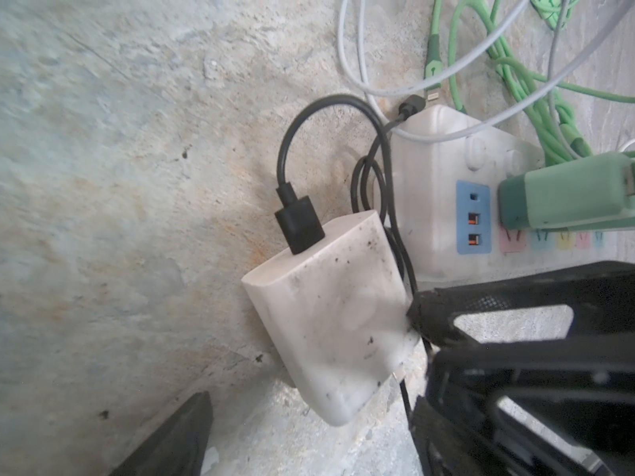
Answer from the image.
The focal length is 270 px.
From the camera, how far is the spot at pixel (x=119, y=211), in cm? 9
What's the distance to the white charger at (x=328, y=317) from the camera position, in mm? 88
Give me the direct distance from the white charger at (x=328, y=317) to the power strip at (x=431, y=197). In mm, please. 74
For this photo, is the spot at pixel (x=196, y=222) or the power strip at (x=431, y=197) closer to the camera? spot at pixel (x=196, y=222)
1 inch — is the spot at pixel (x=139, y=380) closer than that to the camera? no
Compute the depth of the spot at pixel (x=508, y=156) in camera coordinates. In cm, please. 16
